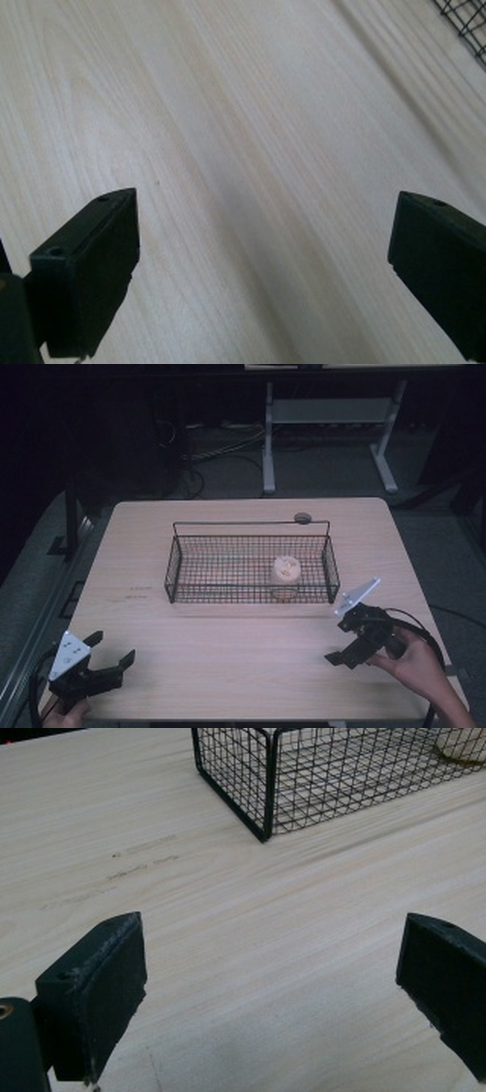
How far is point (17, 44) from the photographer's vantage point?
7.22 inches

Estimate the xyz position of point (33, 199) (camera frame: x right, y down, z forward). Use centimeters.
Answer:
(-10.8, 0.9, 16.5)

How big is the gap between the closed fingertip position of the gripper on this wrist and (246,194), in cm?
4.4

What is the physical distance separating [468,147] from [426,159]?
0.019 m

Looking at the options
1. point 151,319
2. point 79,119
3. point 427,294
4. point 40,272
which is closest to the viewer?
point 40,272

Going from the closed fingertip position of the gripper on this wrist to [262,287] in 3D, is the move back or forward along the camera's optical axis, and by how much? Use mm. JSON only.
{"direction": "forward", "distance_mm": 36}

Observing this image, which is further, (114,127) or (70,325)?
(114,127)

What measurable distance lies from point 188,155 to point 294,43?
0.255ft

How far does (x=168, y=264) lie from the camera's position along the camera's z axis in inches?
6.05

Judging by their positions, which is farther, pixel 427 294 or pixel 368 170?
pixel 368 170

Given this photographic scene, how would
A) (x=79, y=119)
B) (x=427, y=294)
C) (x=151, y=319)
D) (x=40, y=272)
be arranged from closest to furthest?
1. (x=40, y=272)
2. (x=427, y=294)
3. (x=151, y=319)
4. (x=79, y=119)

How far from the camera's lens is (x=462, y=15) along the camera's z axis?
0.531ft

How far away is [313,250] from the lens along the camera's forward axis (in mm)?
149

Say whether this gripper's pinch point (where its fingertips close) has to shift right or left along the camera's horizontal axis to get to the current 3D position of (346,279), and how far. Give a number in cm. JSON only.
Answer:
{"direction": "right", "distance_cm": 4.1}

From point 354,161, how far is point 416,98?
4.3cm

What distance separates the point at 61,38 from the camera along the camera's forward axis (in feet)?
0.594

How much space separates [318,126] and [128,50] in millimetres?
109

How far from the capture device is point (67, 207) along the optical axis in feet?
0.535

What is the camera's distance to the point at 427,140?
15.4 centimetres

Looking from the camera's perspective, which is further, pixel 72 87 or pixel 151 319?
pixel 72 87

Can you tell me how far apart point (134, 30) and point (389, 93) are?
13.6 centimetres

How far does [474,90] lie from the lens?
0.510 feet

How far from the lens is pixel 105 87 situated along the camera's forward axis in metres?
0.173

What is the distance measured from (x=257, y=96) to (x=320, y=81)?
0.031m

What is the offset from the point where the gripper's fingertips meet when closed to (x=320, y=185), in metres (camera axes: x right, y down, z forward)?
(0.030, -0.005, 0.042)

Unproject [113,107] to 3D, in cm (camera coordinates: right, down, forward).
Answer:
(-6.8, -3.9, 17.0)

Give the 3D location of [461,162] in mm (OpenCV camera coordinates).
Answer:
(98, -9, 151)
